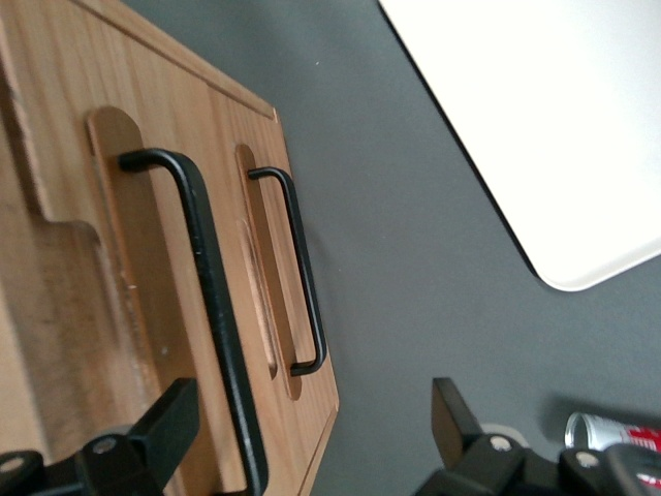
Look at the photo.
The point at column 226, row 363 is at a depth of 16 cm.
The distance from the point at column 479, row 386 to the point at column 18, row 121 is 43 cm.
The range from the camera to the point at column 18, row 121 is 12 cm.
